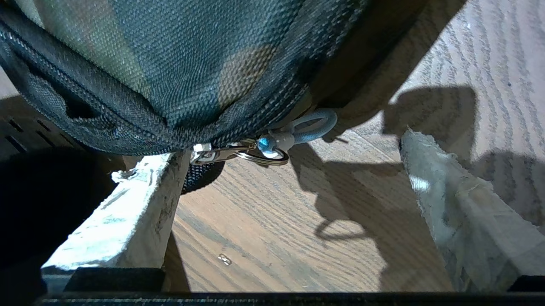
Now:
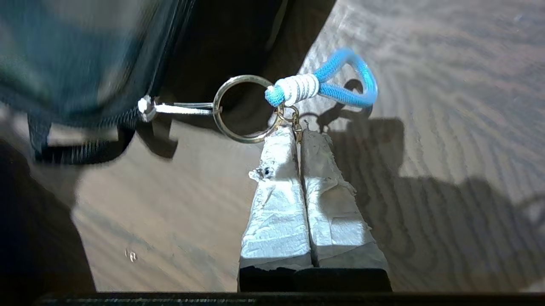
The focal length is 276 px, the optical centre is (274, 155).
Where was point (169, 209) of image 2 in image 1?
[266, 215]
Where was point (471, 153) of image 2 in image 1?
out of view
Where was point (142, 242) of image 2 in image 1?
[236, 247]
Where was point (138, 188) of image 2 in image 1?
[233, 191]
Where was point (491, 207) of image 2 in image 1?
out of view
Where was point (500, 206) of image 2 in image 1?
out of view
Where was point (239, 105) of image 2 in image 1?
[355, 97]
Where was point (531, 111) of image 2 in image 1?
out of view
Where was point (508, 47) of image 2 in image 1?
out of view
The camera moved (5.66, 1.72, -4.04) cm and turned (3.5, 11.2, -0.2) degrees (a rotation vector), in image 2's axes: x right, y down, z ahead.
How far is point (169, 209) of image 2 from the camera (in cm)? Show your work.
Same point in image 1: (266, 215)
Lens distortion: small
Without the rotation = (266, 215) rotated by (-3.5, -11.2, 0.2) degrees = (210, 235)
Parallax in x = 210 − 169 = 41 px
Pixels from centre = 210 − 274 = -64 px
Depth = (focal length × move right − pixels from centre × move ahead) / parallax = (276 × 5.66 − (-64) × (-4.04)) / 41 = (1562.16 − 258.56) / 41 = 1303.6 / 41 = 31.8 cm
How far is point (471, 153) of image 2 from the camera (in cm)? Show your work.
Same point in image 1: out of view, so can't triangulate
Estimated depth ≈ 26.0 cm
